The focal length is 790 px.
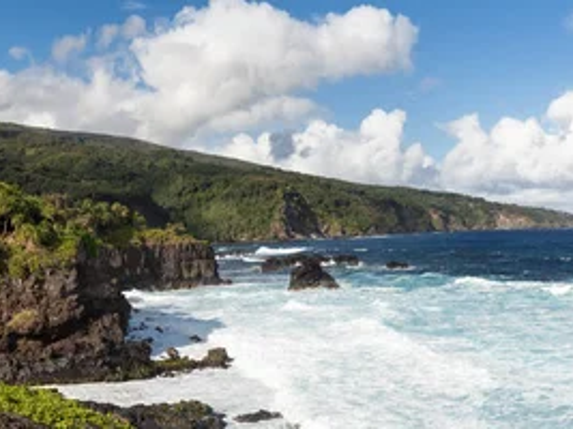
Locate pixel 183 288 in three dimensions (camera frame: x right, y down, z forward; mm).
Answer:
(-9858, 7069, 74288)

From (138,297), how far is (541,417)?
140ft

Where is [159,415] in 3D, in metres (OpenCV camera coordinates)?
(-4.31, 6.83, 26.40)

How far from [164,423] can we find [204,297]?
38.8m

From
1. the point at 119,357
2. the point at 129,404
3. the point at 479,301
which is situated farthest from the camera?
the point at 479,301

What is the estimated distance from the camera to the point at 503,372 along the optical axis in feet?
111

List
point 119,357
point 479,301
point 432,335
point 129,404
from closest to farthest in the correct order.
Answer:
point 129,404 → point 119,357 → point 432,335 → point 479,301

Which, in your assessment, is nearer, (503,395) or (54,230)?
(503,395)

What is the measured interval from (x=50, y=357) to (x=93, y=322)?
298 centimetres

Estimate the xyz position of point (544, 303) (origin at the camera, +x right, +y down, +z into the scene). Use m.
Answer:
(17.24, 6.04, 55.81)

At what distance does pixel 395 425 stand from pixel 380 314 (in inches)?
977

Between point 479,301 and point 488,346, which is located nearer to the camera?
point 488,346

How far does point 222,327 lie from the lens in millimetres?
46943

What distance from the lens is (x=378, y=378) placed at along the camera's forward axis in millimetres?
32843

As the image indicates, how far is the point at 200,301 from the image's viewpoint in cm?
6082

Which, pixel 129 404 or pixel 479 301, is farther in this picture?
pixel 479 301

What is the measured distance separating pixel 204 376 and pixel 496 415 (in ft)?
40.9

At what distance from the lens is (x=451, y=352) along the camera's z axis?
3787 cm

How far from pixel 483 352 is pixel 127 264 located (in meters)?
45.1

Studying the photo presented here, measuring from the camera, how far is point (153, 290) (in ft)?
237

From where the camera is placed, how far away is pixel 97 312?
1526 inches

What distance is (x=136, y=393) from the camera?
104 ft

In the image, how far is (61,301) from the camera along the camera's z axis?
36719mm
